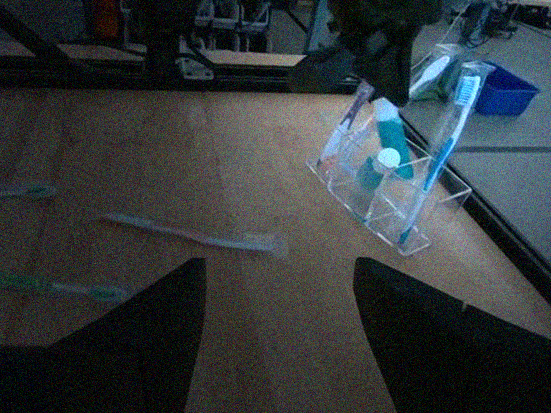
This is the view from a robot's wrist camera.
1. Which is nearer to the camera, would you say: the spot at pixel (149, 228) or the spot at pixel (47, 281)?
The spot at pixel (47, 281)
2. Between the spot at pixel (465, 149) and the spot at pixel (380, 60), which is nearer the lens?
The spot at pixel (380, 60)
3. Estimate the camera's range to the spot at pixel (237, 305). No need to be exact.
About 0.32m
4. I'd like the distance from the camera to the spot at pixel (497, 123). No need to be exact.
About 2.85m
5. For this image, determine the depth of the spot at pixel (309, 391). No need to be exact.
About 0.28m
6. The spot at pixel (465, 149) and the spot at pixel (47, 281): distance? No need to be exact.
About 2.59m
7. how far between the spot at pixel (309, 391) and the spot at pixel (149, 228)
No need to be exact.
About 0.21m
